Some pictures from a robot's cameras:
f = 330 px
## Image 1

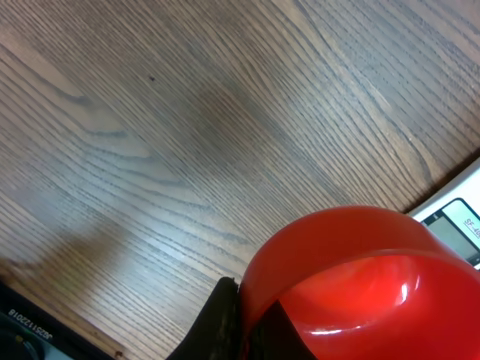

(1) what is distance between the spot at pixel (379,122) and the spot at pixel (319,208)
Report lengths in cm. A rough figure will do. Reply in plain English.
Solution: Straight-line distance, the spot at pixel (379,122) to the spot at pixel (319,208): 9 centimetres.
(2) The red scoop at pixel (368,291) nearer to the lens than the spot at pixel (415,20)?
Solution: Yes.
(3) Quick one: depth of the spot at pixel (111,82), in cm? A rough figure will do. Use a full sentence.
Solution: From where the picture was taken, the spot at pixel (111,82) is about 25 centimetres away.
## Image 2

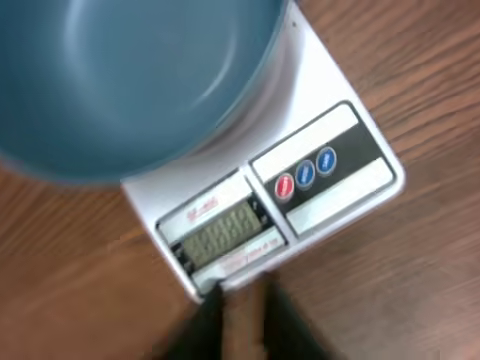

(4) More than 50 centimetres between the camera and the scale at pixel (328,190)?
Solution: No.
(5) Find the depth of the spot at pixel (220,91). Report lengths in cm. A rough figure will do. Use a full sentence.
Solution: Measured from the camera, the spot at pixel (220,91) is 18 centimetres away.
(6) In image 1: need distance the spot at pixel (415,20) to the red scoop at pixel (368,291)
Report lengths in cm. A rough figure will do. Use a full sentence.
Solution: Between the spot at pixel (415,20) and the red scoop at pixel (368,291), the distance is 21 centimetres.
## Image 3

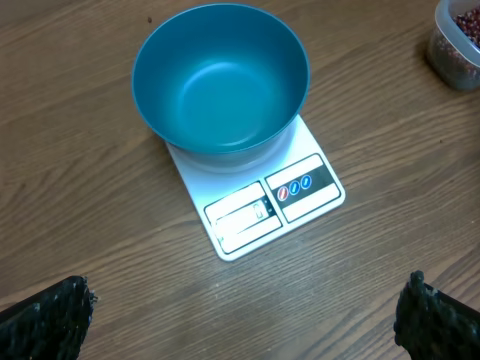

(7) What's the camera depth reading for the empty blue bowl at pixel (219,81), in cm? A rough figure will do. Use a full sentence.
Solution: The distance between the lens and the empty blue bowl at pixel (219,81) is 37 centimetres.
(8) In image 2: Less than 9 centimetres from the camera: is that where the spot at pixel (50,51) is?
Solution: No.
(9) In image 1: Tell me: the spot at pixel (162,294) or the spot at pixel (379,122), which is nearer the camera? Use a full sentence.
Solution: In the comparison between the spot at pixel (162,294) and the spot at pixel (379,122), the closer to the camera is the spot at pixel (379,122).
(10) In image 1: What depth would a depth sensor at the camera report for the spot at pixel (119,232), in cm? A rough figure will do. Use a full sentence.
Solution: The distance from the camera to the spot at pixel (119,232) is 30 centimetres.
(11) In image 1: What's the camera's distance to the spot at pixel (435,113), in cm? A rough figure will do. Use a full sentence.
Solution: Seen from the camera, the spot at pixel (435,113) lies at a depth of 25 centimetres.
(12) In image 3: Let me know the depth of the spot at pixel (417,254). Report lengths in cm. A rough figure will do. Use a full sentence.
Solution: The z-distance from the camera to the spot at pixel (417,254) is 34 centimetres.
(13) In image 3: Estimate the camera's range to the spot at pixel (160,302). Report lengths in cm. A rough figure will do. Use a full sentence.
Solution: The range from the camera to the spot at pixel (160,302) is 33 centimetres.
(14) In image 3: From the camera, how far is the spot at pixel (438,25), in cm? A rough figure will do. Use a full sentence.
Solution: The camera depth at the spot at pixel (438,25) is 36 centimetres.
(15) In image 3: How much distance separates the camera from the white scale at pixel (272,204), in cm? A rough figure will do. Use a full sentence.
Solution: From the lens, the white scale at pixel (272,204) is about 35 centimetres away.
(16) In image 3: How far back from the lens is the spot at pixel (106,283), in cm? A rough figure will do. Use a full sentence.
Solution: The camera sees the spot at pixel (106,283) at a depth of 34 centimetres.
